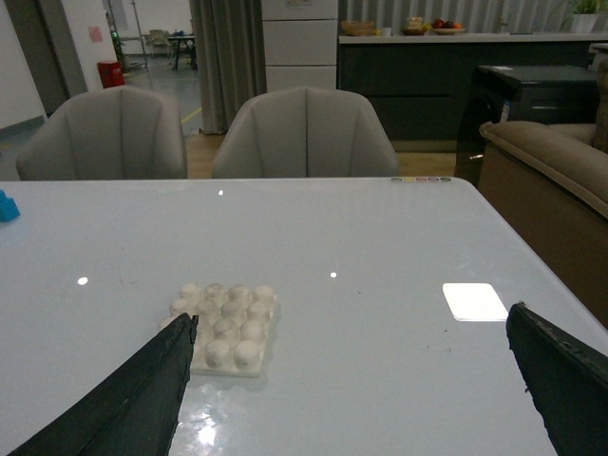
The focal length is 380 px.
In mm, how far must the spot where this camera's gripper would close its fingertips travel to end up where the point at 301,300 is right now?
417

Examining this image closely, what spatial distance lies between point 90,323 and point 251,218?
34.1 centimetres

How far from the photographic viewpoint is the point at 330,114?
0.987 metres

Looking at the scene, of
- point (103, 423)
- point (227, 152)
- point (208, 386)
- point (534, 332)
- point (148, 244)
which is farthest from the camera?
point (227, 152)

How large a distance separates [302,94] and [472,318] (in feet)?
2.454

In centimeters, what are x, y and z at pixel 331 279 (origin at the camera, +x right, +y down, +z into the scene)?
(3.9, 6.9, 55.2)

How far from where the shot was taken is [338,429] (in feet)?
1.157

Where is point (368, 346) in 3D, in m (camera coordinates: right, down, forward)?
(0.074, 0.133, 0.442)

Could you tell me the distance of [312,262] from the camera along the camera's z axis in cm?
59.2

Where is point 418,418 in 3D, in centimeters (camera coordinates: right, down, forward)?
(11.0, 17.9, 36.2)

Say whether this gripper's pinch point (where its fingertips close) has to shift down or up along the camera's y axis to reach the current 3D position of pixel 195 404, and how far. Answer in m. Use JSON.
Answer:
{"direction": "down", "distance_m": 0.149}

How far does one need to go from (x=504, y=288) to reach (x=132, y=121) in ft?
3.208

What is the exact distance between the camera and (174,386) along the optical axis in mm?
87

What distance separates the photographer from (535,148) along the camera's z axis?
130.4 centimetres

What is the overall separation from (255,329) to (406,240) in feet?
1.045

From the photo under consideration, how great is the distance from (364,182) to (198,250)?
41.9 cm

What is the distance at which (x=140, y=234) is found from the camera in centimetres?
67.8

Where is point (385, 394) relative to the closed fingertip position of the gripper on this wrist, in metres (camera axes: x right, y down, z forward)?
(0.075, 0.143, 0.285)

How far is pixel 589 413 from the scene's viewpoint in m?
0.074

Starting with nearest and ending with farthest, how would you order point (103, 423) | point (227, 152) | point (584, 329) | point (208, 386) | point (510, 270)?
1. point (103, 423)
2. point (208, 386)
3. point (584, 329)
4. point (510, 270)
5. point (227, 152)

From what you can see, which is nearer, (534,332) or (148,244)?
(534,332)

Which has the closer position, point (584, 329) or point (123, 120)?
point (584, 329)

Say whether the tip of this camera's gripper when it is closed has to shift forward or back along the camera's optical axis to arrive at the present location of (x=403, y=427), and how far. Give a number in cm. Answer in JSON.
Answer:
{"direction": "forward", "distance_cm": 25.3}

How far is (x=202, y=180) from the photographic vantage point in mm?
894

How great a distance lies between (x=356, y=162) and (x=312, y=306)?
0.563 metres

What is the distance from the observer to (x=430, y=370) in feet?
1.339
